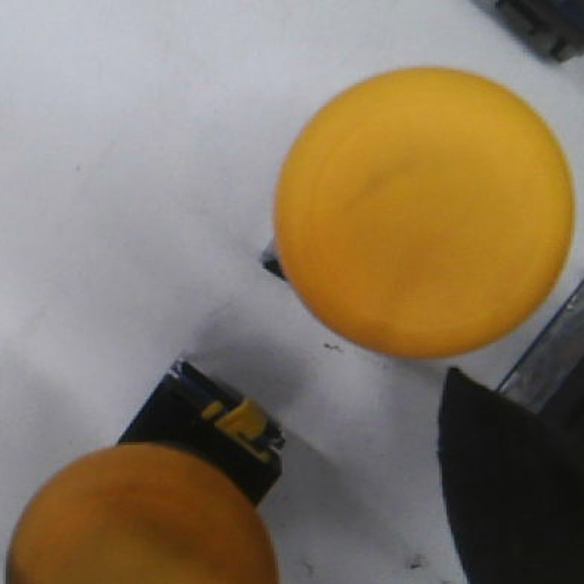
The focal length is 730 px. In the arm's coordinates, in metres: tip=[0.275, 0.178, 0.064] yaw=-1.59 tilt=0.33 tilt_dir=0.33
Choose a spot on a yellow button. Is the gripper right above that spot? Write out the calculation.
Yellow button: at (425, 203)
Spot straight below the gripper: (189, 485)
Offset right in the picture ≈ 0.031 m
Offset up in the picture ≈ 0.045 m
Picture right, in the arm's axes = (cos(yaw), sin(yaw)) = (cos(-1.59), sin(-1.59)) = (-0.019, -1.000)
Picture up, in the arm's axes = (-sin(yaw), cos(yaw)) = (1.000, -0.019)
Move = offset right · picture right + offset up · picture up = 0.031 · (-0.019, -1.000) + 0.045 · (1.000, -0.019) = (0.044, -0.032) m
New position = tip + move = (0.275, 0.178) + (0.044, -0.032) = (0.319, 0.146) m
Length of the move = √(0.044² + (-0.032)²) = 0.054 m
Lined up (within 0.02 m)? 0.054 ≥ 0.02, so no
